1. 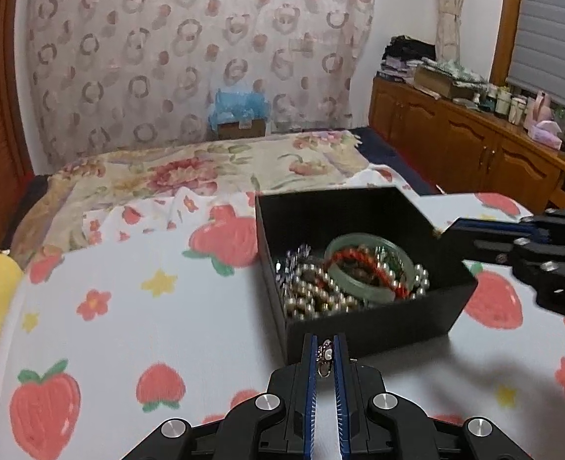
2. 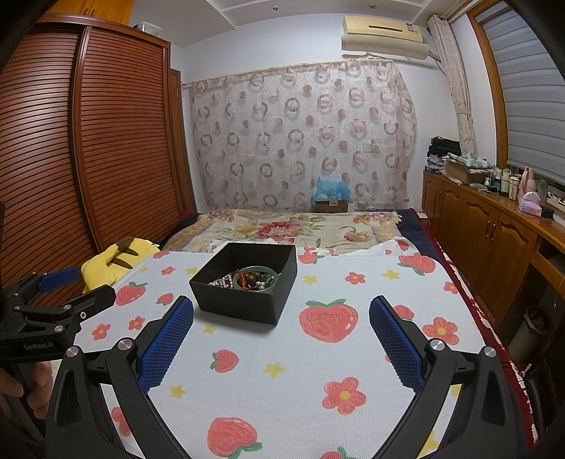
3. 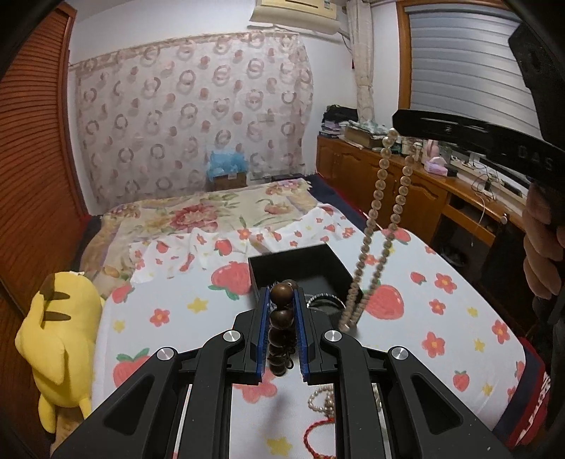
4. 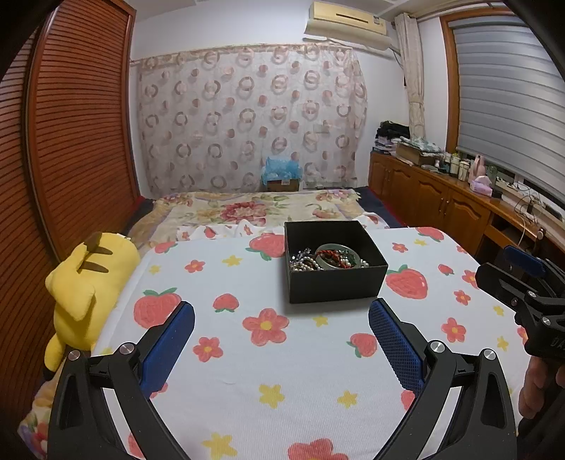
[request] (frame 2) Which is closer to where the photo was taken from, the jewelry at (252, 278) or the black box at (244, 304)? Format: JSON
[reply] {"answer": "black box"}
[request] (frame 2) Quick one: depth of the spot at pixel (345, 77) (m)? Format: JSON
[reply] {"answer_m": 1.58}
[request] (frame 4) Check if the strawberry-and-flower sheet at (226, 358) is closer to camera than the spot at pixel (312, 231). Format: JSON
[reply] {"answer": true}
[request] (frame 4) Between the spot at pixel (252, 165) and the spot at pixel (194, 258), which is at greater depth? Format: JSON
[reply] {"answer": "spot at pixel (252, 165)"}
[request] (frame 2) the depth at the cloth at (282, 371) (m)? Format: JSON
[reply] {"answer_m": 0.21}
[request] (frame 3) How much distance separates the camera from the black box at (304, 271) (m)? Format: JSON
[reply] {"answer_m": 0.35}
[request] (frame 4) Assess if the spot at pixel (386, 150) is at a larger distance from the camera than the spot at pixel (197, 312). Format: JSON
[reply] {"answer": true}
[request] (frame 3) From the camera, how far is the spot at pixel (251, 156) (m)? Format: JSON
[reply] {"answer_m": 1.99}
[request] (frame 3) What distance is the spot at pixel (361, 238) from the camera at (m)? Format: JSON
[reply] {"answer_m": 0.45}
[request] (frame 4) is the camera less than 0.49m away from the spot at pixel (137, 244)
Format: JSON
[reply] {"answer": false}
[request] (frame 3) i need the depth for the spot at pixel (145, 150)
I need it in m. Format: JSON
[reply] {"answer_m": 1.54}
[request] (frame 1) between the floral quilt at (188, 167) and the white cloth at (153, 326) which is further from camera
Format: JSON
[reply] {"answer": "floral quilt"}
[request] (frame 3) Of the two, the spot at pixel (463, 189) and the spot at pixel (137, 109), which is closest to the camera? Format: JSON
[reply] {"answer": "spot at pixel (463, 189)"}
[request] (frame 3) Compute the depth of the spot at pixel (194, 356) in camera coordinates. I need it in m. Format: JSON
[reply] {"answer_m": 0.07}
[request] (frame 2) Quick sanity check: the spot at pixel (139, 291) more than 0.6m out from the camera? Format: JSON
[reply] {"answer": false}
